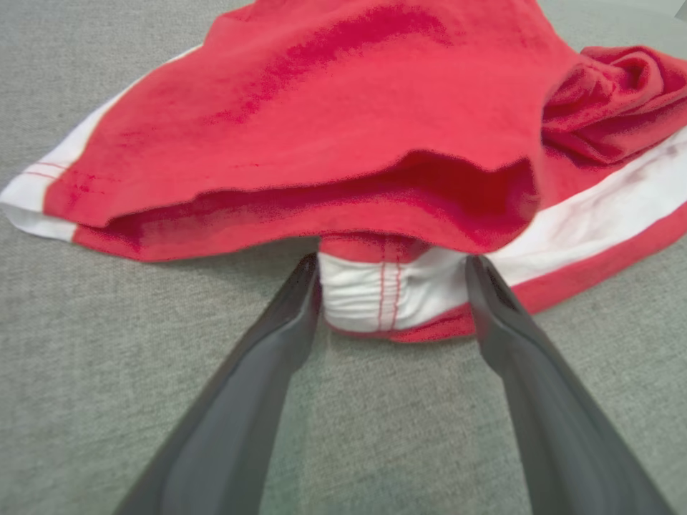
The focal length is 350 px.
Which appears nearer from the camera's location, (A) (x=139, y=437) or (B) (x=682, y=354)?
(A) (x=139, y=437)

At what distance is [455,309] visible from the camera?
98 millimetres

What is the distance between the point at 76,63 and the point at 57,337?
0.14 metres

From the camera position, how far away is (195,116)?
11.7cm

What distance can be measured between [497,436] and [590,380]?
0.133 feet

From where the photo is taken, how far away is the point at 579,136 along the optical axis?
137 mm

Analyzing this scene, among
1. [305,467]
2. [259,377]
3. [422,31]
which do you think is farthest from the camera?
[422,31]

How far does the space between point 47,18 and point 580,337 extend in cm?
30.1

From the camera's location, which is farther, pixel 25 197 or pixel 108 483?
pixel 25 197

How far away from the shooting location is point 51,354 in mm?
101

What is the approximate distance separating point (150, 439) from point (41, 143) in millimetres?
119

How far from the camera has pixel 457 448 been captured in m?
0.10

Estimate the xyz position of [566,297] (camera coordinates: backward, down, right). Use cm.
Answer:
(-11.8, 1.5, 8.2)

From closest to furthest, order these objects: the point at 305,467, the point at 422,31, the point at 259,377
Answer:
the point at 259,377 → the point at 305,467 → the point at 422,31

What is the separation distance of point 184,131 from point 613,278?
0.17 metres

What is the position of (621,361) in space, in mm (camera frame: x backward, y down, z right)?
(-112, 37, 98)

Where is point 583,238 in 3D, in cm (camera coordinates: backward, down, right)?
(-12.0, -0.7, 9.0)

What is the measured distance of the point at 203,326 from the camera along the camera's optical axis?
0.11 metres

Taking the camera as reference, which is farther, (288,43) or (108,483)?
(288,43)

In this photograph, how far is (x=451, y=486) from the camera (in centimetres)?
9.2

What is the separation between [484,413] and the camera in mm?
101

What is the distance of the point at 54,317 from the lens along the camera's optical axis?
0.10 m
